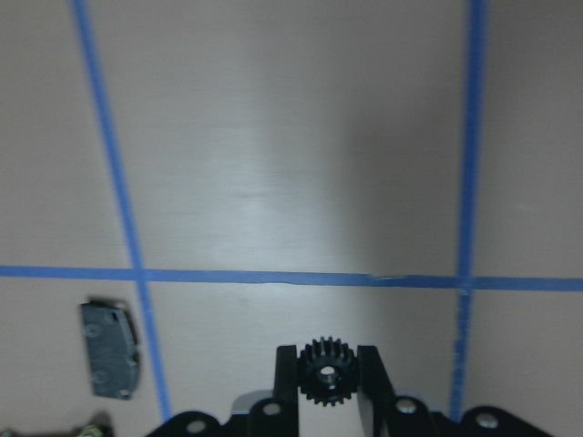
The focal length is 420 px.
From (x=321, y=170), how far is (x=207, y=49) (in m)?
0.101

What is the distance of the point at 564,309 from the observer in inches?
11.20

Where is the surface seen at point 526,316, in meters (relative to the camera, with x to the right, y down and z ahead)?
(0.160, 0.066, 0.289)

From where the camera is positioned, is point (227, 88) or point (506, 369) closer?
point (227, 88)

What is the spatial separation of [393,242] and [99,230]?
8.16 inches

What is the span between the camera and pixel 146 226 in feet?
0.980

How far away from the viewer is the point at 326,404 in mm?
115

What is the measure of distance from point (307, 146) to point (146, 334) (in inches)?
7.63

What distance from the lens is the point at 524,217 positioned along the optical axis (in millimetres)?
267

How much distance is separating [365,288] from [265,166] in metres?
0.109

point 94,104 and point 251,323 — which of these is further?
point 251,323

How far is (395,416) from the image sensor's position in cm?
10.8

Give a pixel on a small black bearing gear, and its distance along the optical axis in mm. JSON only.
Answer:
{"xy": [327, 371], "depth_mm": 146}

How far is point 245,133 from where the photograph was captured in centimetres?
27.0

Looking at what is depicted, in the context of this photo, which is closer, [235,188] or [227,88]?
[227,88]

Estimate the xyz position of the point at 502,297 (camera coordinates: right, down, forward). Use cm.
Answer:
(14.1, 5.2, 28.6)

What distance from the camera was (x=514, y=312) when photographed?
0.289m

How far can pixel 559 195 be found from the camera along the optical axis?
26.1 cm
